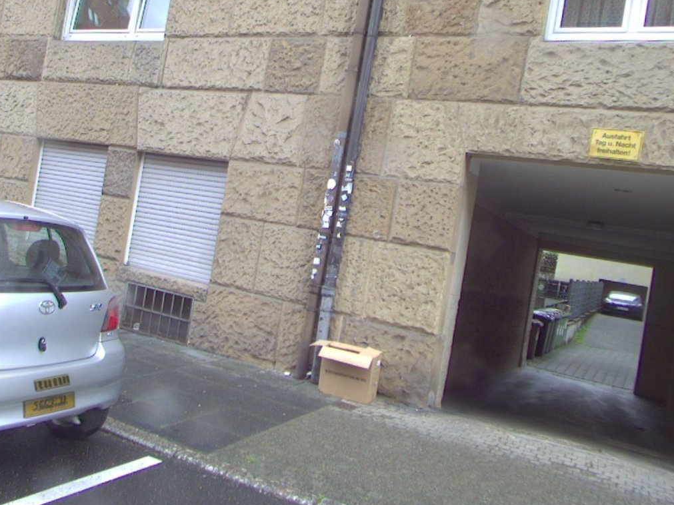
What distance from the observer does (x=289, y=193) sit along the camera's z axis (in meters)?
7.04

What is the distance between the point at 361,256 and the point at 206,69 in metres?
2.95

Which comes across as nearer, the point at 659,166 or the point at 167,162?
the point at 659,166

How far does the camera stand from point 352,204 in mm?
6777

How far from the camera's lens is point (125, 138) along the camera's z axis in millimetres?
8059

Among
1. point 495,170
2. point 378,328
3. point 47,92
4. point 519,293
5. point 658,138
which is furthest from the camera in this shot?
point 519,293

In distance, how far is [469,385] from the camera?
34.8 feet

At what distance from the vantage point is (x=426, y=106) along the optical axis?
651cm

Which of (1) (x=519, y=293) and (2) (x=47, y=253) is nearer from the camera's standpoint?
(2) (x=47, y=253)

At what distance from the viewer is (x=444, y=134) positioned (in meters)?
6.43

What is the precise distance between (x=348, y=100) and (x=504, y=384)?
261 inches

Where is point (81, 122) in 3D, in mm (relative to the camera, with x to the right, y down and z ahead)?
(-3409, -1674, 8424)

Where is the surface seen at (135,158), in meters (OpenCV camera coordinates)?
(-2.54, -1.13, 8.01)

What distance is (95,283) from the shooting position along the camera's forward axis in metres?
4.06

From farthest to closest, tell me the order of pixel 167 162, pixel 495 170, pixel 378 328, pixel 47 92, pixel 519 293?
pixel 519 293
pixel 47 92
pixel 167 162
pixel 495 170
pixel 378 328

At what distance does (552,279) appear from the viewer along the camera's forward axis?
131 ft

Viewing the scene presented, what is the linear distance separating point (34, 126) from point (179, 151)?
268 cm

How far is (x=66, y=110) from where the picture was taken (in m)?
8.57

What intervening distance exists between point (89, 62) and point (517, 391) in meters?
8.24

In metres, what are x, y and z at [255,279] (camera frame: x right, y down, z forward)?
(-0.91, 0.29, 7.20)

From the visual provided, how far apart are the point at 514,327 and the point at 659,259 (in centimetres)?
327

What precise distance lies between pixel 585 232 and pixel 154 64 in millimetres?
8558

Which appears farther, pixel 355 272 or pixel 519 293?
pixel 519 293
